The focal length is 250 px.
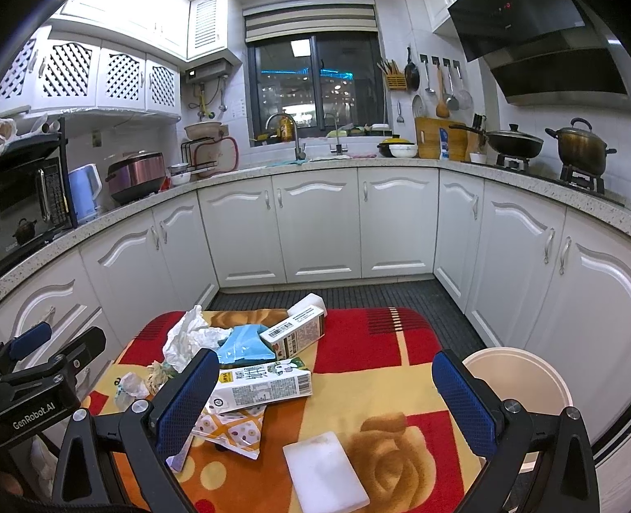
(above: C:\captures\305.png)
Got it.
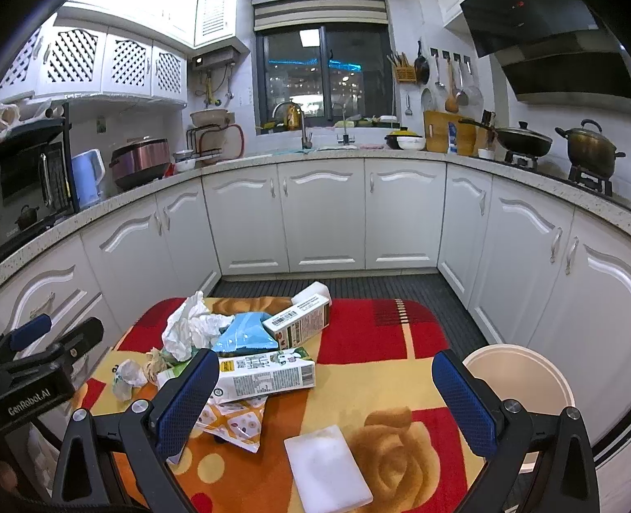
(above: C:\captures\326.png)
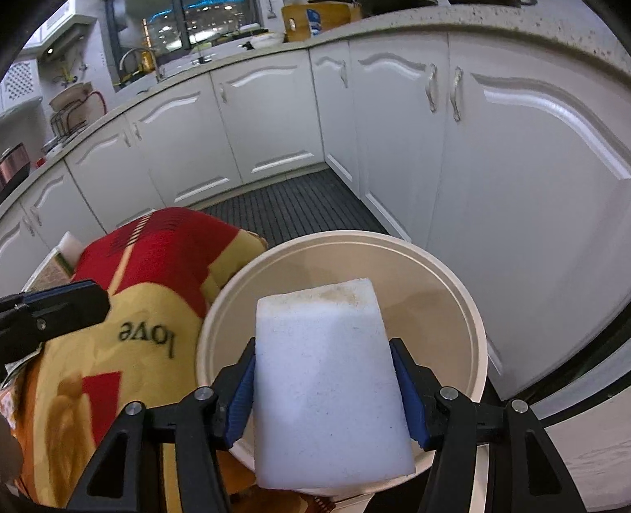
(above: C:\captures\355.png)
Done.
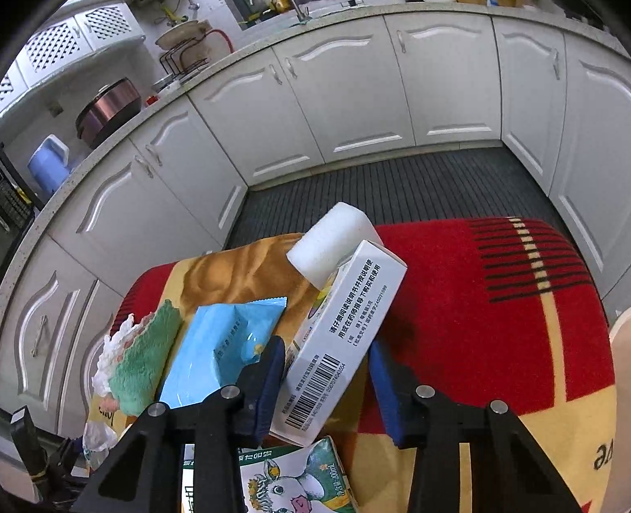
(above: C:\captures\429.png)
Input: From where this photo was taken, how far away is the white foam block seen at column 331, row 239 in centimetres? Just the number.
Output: 16.2
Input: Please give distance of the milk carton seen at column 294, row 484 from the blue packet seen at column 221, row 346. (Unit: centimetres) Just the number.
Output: 10.0
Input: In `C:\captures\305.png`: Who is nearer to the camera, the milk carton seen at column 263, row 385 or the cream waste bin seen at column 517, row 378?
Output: milk carton
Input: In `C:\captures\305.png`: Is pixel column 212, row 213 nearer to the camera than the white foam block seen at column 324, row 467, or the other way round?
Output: white foam block seen at column 324, row 467
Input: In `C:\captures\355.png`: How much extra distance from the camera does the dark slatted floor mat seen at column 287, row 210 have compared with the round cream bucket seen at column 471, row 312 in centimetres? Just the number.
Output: 95.8
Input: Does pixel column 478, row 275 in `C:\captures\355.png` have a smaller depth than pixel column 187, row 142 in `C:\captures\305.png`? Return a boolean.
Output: true
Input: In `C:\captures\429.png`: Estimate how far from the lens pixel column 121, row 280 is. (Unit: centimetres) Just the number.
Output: 58.6
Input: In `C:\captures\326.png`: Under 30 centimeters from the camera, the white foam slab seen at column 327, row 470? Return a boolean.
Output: true
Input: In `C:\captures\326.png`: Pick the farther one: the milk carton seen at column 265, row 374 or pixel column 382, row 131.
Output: pixel column 382, row 131
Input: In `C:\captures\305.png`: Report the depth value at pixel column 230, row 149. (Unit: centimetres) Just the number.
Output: 174.8
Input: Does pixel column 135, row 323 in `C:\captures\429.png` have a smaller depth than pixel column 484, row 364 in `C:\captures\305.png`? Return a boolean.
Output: true
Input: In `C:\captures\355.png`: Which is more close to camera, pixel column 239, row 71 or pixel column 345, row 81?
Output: pixel column 345, row 81
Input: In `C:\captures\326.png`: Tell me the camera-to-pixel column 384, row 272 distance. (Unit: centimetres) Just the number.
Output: 151.6
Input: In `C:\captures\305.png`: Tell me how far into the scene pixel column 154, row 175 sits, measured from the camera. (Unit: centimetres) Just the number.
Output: 101.2
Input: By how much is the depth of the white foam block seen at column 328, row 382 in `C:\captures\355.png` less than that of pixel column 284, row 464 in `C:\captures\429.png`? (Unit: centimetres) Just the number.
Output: 3.3
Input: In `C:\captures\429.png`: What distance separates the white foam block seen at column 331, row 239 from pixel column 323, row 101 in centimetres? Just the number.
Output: 103.8
